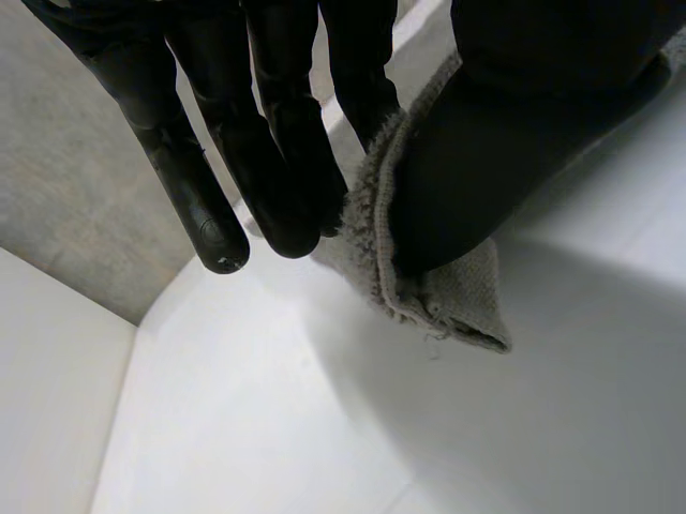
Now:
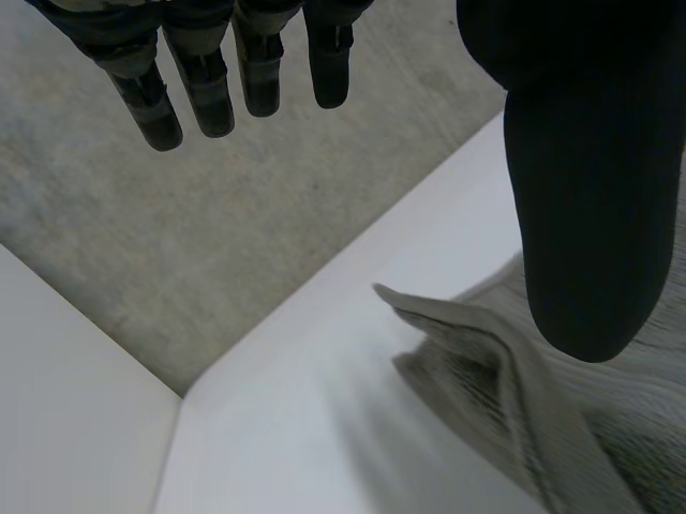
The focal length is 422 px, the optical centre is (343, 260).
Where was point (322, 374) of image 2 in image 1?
[256, 265]
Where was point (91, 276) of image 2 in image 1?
[12, 213]
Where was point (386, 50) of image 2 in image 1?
out of view
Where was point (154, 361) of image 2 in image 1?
[102, 294]
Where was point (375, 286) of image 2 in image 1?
hidden
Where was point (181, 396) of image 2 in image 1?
[136, 325]
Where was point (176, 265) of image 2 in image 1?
[104, 190]
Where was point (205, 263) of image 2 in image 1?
[135, 186]
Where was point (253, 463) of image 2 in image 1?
[196, 356]
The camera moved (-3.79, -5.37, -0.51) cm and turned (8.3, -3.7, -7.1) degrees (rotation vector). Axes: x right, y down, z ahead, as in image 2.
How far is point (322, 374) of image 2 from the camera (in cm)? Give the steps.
Same point in image 1: (256, 265)
Lens distortion: small
Corrected for the turn = (256, 265) rotated by (-8.3, 3.7, 7.1) degrees = (280, 317)
Disparity in y = 317 - 374 = -57 px
Pixels from centre = 317 - 260 = 57 px
Depth = (focal length * move down - pixels from centre * move ahead) / disparity = (422 * (-5.37) - 57 * (-0.51)) / (-57) = (-2266.14 - (-29.07)) / (-57) = -2237.07 / (-57) = 39.2 cm
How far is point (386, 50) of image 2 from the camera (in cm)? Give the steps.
Same point in image 1: out of view, so can't triangulate
Depth ≈ 60.1 cm
